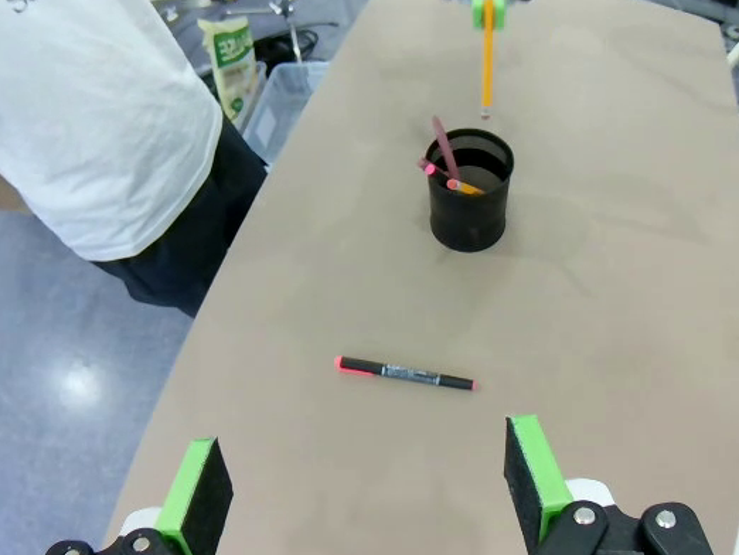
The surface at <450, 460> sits 43.9 cm from the camera.
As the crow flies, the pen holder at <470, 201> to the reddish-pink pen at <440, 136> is 6.6 cm.
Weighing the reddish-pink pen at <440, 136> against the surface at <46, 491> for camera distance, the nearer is the reddish-pink pen at <440, 136>.
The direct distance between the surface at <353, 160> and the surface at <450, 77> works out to 19.3 cm.
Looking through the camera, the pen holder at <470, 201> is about 46.0 cm away.
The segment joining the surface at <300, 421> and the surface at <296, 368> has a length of 5.4 cm.
